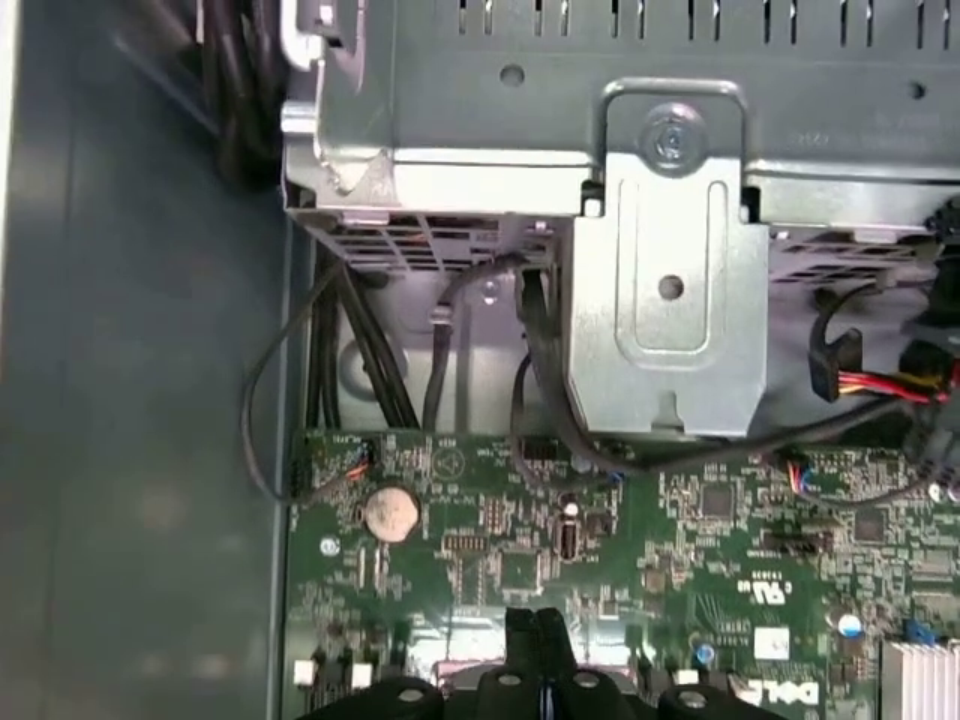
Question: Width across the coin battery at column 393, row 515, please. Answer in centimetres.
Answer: Approx. 2.1cm.

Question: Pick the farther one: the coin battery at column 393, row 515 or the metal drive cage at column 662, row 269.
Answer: The coin battery.

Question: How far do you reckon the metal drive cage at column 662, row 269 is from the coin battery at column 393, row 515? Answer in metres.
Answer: Approx. 0.133m.

